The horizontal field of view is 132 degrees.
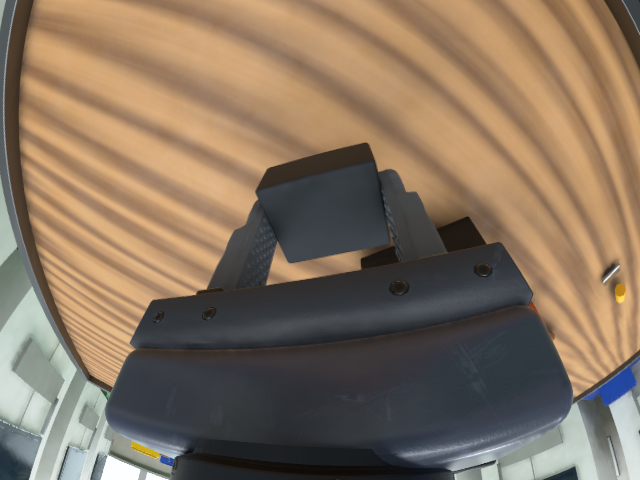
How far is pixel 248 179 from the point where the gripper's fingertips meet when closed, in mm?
91

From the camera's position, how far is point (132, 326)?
37.9cm

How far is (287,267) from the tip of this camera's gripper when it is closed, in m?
0.133

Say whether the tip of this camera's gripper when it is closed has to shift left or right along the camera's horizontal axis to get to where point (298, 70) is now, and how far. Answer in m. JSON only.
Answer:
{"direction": "left", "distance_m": 0.018}

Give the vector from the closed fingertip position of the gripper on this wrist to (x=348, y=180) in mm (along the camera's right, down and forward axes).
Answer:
(9, -4, -28)

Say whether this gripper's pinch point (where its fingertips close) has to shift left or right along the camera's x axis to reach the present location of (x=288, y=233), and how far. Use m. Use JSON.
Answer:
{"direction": "left", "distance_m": 0.021}

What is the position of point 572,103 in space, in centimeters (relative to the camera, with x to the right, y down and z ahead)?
(21.8, -11.8, 14.8)

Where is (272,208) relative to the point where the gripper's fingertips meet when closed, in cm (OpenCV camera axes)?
(-2.8, 0.8, -1.8)

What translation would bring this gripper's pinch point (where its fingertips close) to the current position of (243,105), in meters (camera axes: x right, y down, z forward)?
(-0.059, -0.074, 0.025)

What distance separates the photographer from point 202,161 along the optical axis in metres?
0.207

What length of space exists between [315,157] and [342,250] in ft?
0.172

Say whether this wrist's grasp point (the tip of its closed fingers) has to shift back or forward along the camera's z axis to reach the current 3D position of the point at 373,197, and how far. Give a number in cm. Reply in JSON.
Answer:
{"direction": "back", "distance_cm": 2.4}

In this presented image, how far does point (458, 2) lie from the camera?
122mm

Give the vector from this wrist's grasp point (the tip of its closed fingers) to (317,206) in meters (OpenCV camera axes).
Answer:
(-0.005, 0.007, -0.019)

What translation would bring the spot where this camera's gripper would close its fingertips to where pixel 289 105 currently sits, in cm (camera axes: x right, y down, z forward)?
(-2.5, -7.2, 2.5)

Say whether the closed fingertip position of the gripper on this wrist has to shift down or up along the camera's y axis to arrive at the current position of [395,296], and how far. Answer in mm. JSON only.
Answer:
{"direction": "down", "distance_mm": 36}

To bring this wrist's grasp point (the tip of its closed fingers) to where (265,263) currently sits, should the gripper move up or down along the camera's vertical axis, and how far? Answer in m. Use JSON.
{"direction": "down", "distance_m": 0.034}

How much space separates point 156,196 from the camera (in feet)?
0.747

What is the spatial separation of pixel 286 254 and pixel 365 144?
7.4 cm

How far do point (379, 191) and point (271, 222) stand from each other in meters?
0.057
